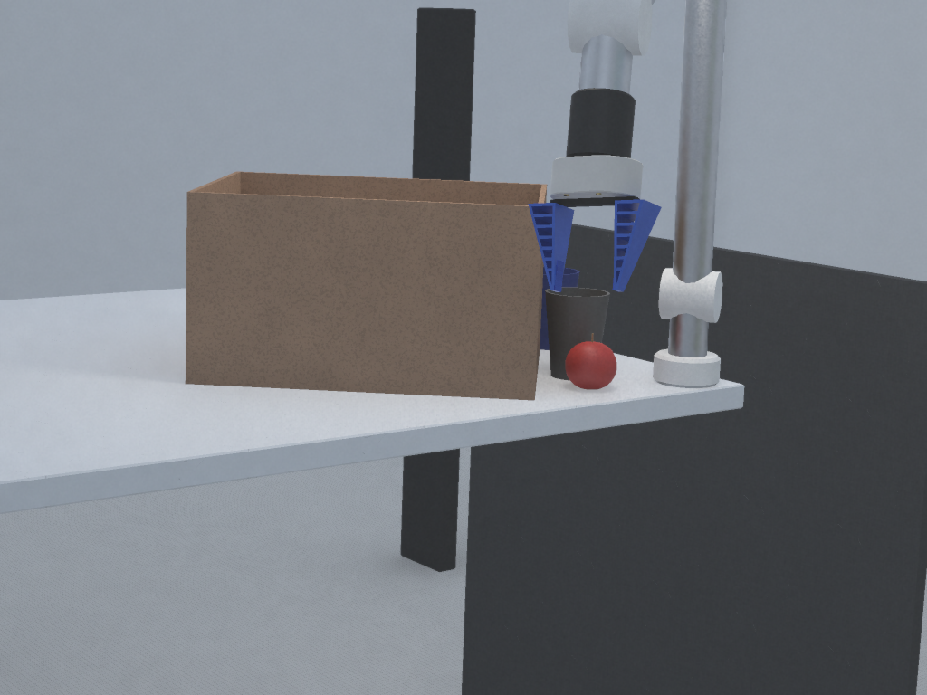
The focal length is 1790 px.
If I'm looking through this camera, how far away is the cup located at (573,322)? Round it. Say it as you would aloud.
two hundred thirteen centimetres
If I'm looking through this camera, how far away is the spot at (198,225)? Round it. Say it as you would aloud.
two hundred two centimetres
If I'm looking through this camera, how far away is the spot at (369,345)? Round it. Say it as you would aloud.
two hundred three centimetres
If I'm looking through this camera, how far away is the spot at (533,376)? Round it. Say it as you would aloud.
two hundred two centimetres
